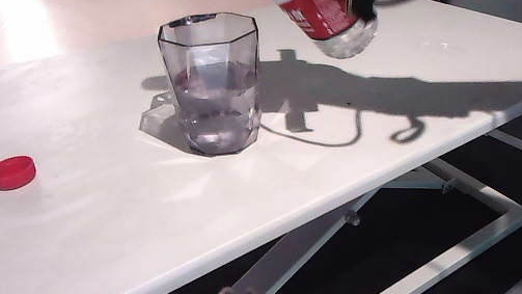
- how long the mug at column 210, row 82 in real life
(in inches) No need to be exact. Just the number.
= 5
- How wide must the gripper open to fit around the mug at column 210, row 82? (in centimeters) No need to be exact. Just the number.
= 7
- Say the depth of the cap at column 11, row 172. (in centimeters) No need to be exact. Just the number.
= 38
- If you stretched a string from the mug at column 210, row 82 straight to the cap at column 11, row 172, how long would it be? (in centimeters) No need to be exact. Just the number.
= 17
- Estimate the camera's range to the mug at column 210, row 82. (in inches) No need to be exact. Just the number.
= 15
